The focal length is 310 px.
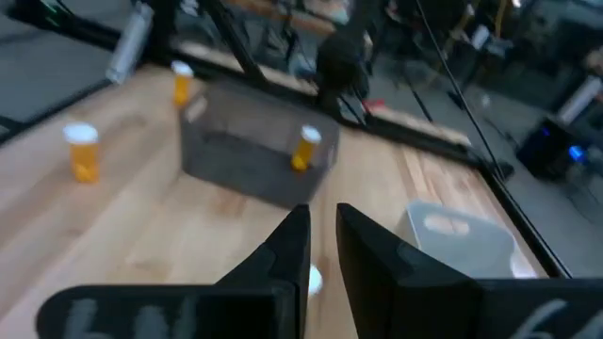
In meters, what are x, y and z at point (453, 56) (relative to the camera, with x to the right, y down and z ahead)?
(1.930, -1.402, 3.831)

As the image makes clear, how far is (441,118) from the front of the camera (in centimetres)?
333.4

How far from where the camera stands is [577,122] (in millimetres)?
3081

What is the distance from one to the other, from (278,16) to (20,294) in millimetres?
1478

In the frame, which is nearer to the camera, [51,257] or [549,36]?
[51,257]

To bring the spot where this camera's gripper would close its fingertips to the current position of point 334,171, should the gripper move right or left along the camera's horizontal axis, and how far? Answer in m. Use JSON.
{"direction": "right", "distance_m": 0.044}

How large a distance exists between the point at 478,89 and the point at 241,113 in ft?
15.498

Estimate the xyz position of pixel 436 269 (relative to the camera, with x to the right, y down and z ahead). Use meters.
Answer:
(0.028, 0.021, 0.062)

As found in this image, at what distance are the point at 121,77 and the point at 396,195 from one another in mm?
497

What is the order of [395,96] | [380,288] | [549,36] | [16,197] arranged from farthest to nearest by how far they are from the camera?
[549,36]
[395,96]
[16,197]
[380,288]

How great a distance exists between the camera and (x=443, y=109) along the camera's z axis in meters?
3.600

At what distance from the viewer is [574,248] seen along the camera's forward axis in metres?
2.116

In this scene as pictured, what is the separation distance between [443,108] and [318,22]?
2.728m

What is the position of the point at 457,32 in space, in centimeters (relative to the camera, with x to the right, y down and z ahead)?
(189.6, -162.7, 366.8)

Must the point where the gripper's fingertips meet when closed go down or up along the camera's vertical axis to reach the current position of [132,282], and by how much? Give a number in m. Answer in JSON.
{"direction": "down", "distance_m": 0.080}

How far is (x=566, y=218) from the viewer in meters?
2.427

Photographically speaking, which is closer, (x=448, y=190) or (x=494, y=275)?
(x=494, y=275)

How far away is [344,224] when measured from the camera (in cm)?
9.1

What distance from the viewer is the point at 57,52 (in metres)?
2.274

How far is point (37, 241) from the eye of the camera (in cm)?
26.5

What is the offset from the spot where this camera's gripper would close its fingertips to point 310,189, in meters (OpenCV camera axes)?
(0.002, 0.008, 0.259)

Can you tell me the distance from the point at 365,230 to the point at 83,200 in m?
0.332

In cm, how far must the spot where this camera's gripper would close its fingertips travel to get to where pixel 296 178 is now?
25.0

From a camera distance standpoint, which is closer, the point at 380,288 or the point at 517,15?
the point at 380,288

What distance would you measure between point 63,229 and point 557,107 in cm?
539.4

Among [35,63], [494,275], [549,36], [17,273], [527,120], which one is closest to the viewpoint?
[17,273]

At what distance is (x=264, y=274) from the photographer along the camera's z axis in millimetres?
61
